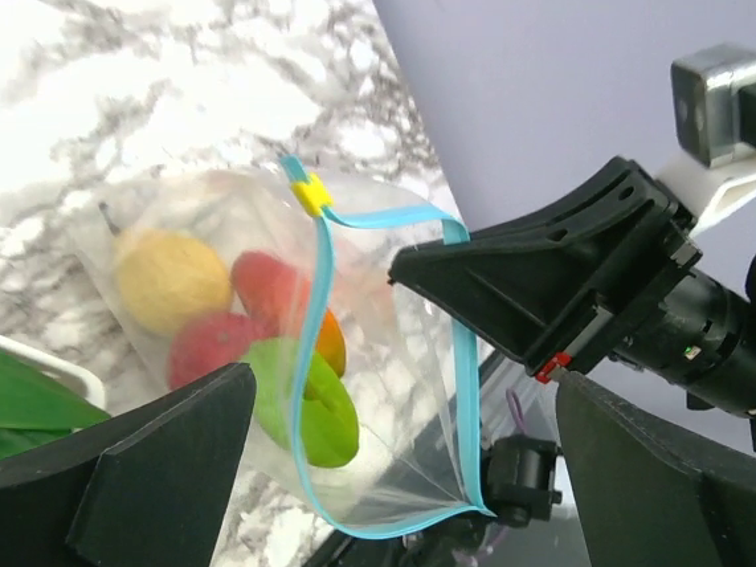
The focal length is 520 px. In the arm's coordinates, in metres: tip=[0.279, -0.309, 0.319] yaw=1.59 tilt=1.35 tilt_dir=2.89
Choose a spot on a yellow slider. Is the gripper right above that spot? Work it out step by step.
Yellow slider: pixel (310, 194)
Where the gripper would land: (61, 452)
Error right in the picture ≈ -0.010 m, ignoring height (the point only appears right of the landing spot because of the viewpoint)
Error up in the picture ≈ 0.076 m
Picture right, in the arm's axes = (cos(yaw), sin(yaw)) = (cos(1.59), sin(1.59)) = (-0.019, 1.000)
Picture up, in the arm's axes = (-sin(yaw), cos(yaw)) = (-1.000, -0.019)
Move = error right * picture right + error up * picture up = -0.010 * (-0.019, 1.000) + 0.076 * (-1.000, -0.019) = (-0.076, -0.011) m
Goal = tip + move = (0.279, -0.309) + (-0.076, -0.011) = (0.203, -0.320) m
Length of the move = sqrt((-0.076)^2 + (-0.011)^2) = 0.077 m
Lined up (within 0.02 m)? 0.077 >= 0.02, so no
